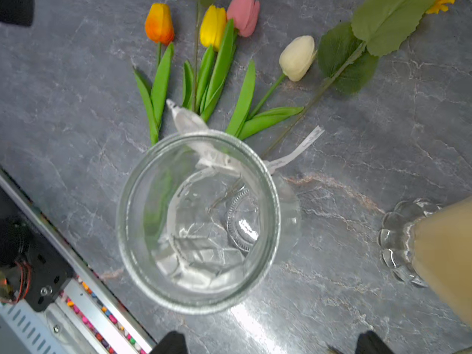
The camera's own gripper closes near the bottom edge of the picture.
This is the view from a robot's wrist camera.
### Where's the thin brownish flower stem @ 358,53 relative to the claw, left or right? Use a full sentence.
To grasp the thin brownish flower stem @ 358,53, the jaws have to slide right.

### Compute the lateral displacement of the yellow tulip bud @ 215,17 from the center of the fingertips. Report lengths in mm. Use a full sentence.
Compared with the fingertips, the yellow tulip bud @ 215,17 sits off to the side by 66 millimetres to the left.

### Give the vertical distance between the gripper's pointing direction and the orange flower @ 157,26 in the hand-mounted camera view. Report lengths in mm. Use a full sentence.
In the wrist view, the vertical jog that puts the tool tip in line with the orange flower @ 157,26 is 133 millimetres up.

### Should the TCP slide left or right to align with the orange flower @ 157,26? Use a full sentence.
Relative to the end effector, the orange flower @ 157,26 falls on the left.

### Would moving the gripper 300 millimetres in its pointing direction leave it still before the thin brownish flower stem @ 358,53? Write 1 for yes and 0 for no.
0

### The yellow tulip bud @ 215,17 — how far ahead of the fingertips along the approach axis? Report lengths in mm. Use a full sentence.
Along the tool axis, the yellow tulip bud @ 215,17 sits beyond the tool tip by 297 millimetres.

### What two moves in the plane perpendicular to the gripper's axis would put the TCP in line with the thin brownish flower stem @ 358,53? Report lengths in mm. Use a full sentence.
The gripper should go 97 millimetres to the right and 102 millimetres up.

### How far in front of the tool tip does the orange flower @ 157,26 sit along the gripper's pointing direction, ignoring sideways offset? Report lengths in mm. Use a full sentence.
The forward offset of the orange flower @ 157,26 from the gripper's fingertips along the gripper's axis is 314 millimetres.

